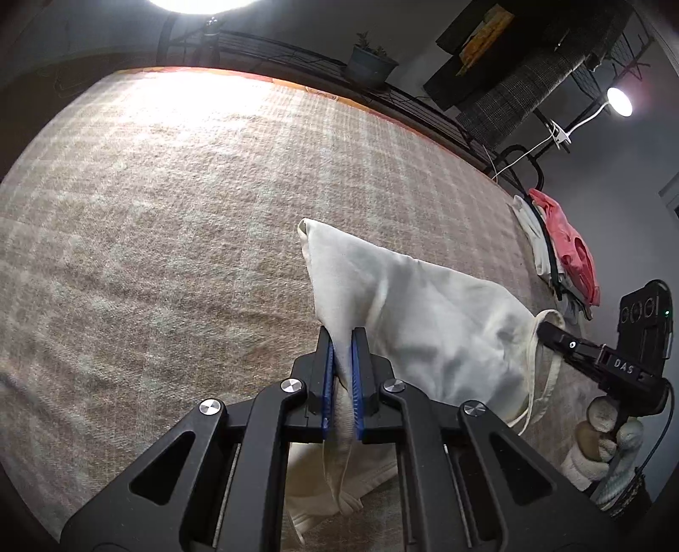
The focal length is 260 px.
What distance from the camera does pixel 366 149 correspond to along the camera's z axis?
0.920ft

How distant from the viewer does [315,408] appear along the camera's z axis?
0.250 ft

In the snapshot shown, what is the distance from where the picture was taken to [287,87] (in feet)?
0.98

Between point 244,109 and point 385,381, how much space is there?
0.29 meters

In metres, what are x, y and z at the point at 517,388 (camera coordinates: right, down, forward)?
(0.150, 0.100, 0.167)

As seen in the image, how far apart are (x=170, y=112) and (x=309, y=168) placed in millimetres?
170

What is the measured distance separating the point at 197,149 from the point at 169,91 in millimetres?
143

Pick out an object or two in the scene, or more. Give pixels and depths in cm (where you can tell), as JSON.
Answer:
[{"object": "potted plant", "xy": [369, 64], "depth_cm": 57.8}, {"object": "pink garment", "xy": [569, 251]}, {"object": "beige checked blanket", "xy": [170, 221], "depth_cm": 15.0}, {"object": "lamp", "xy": [618, 102]}]

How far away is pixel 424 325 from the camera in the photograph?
0.589 ft

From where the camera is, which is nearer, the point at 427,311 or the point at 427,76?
the point at 427,311

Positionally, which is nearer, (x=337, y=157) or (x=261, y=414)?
(x=261, y=414)

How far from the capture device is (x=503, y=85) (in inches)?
18.67

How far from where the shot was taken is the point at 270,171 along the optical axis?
0.671 feet

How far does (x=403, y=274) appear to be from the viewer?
0.18 meters

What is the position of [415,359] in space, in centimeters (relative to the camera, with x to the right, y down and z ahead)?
(5.1, 6.1, 16.5)

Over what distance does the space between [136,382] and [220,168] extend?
0.17 meters

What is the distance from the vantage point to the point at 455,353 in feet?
0.58

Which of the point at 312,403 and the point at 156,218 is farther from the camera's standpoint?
the point at 156,218
